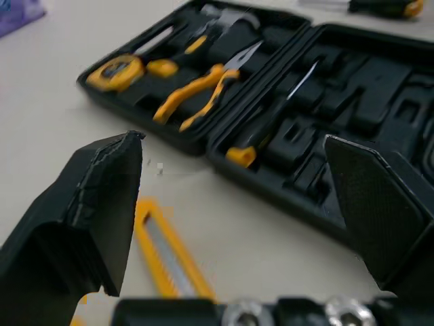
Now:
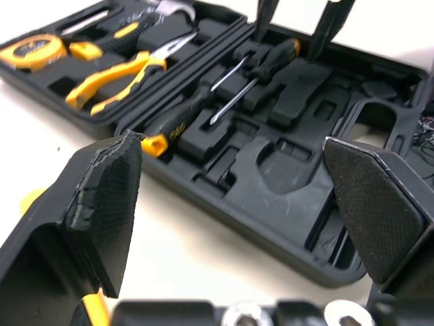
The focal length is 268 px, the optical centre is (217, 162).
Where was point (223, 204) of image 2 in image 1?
[324, 214]
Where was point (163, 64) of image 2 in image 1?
[238, 76]
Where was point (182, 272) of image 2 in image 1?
[286, 277]
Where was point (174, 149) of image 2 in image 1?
[261, 159]
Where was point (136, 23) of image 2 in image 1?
[204, 36]
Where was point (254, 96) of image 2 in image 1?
[332, 102]
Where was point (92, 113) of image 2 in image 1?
[181, 130]
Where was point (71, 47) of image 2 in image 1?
[149, 65]
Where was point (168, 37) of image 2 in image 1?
[237, 48]
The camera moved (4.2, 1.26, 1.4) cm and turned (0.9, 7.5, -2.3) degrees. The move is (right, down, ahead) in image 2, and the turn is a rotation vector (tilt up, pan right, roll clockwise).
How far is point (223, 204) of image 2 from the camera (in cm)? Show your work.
In image 1: (324, 214)
Lens distortion: small
Without the rotation = (324, 214) rotated by (-0.9, -7.5, 2.3) degrees = (283, 220)
Parallax in x = 283 - 223 = 60 px
Pixels from centre = 283 - 217 = 66 px
Depth = (focal length * move right - pixels from centre * move ahead) / parallax = (268 * 4.2 - 66 * 1.4) / 60 = (1125.6 - 92.4) / 60 = 1033.2 / 60 = 17.2 cm
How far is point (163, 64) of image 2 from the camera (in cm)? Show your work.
In image 1: (238, 76)
Lens distortion: small
Without the rotation = (238, 76) rotated by (-0.9, -7.5, 2.3) degrees = (206, 81)
Parallax in x = 206 - 163 = 43 px
Pixels from centre = 206 - 217 = -11 px
Depth = (focal length * move right - pixels from centre * move ahead) / parallax = (268 * 4.2 - (-11) * 1.4) / 43 = (1125.6 - (-15.4)) / 43 = 1141 / 43 = 26.5 cm
